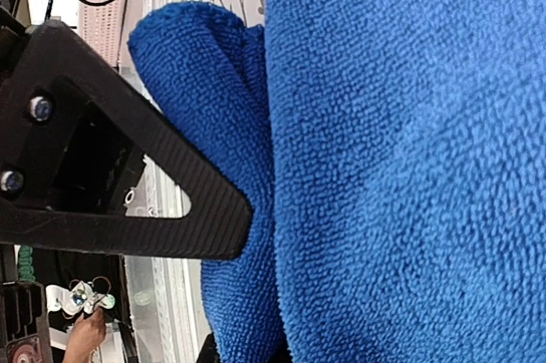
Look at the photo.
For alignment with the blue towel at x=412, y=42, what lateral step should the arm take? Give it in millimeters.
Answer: The horizontal offset in the image from the tool tip to the blue towel at x=412, y=42 is 29 mm to the right.
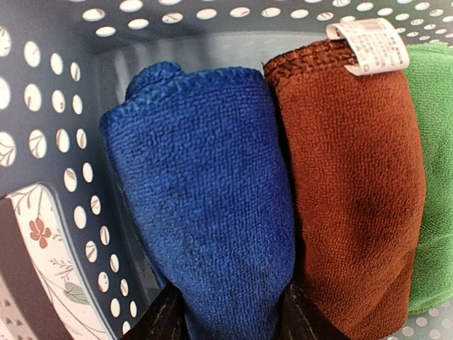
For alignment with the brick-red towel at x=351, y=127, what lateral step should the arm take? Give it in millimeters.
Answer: The horizontal offset in the image from the tool tip to the brick-red towel at x=351, y=127 is 34 mm to the right.
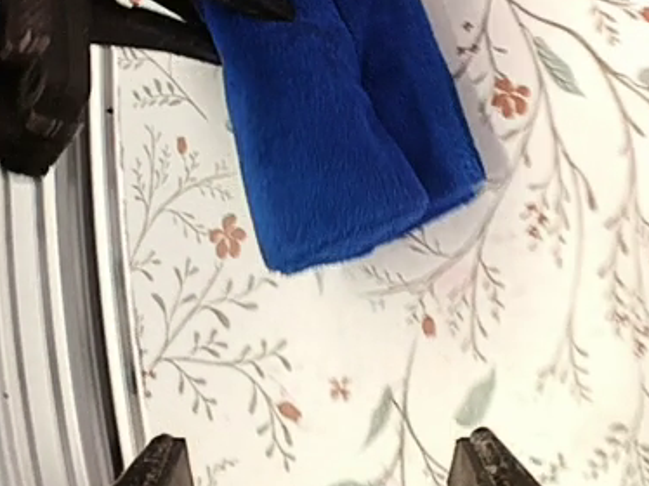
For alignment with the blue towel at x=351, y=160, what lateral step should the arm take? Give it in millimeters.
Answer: The horizontal offset in the image from the tool tip to the blue towel at x=351, y=160 is 11 mm to the right.
